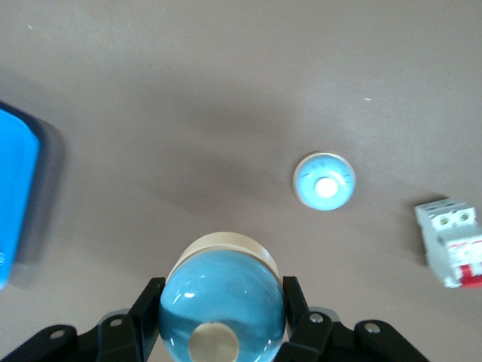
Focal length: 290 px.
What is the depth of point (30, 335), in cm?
45.9
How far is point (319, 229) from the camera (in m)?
0.339
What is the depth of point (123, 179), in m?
0.372
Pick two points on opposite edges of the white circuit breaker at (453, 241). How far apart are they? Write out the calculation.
Real size ≈ 9.0 cm
Opposite edges: (442, 198), (465, 287)
Size in the image = √((465 - 442)² + (287 - 198)²) = 92 px
